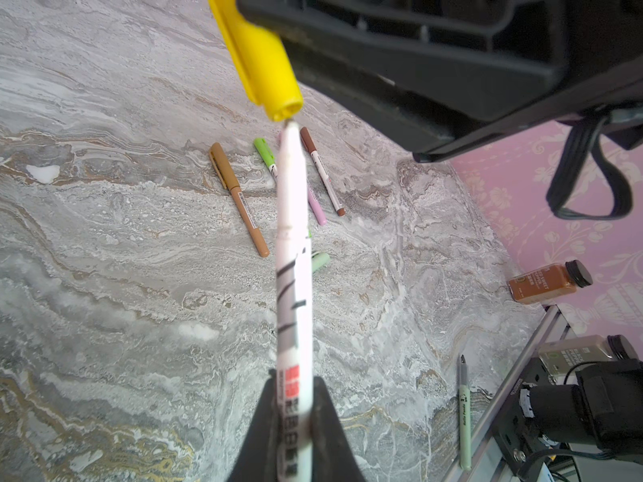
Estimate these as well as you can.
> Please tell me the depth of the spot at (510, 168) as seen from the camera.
65.1 cm
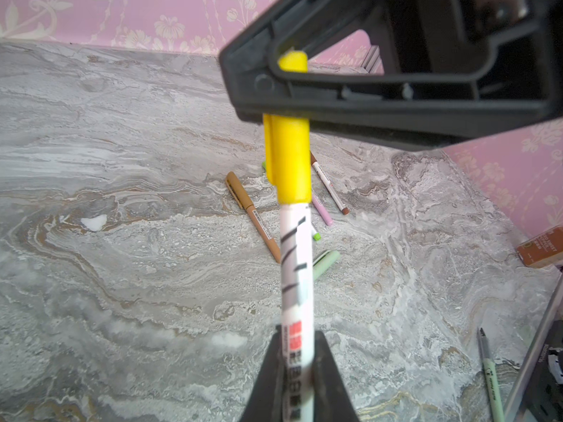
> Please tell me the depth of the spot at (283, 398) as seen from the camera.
7.4 cm
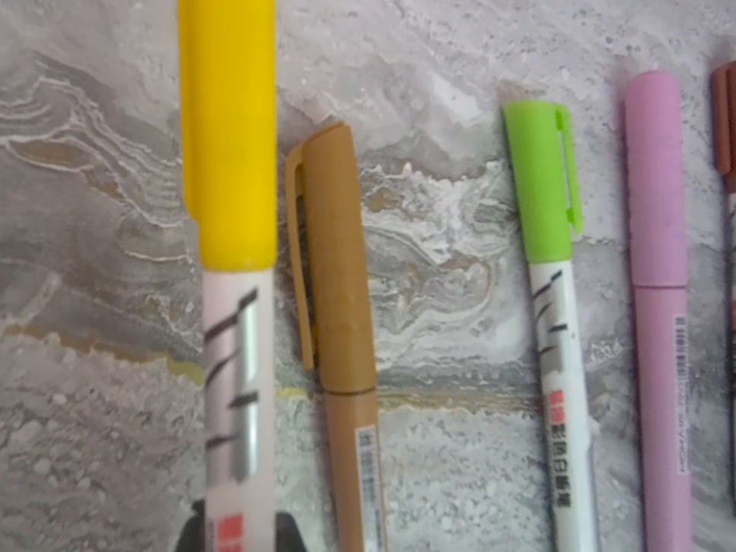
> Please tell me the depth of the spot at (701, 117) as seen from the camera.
19.6 cm
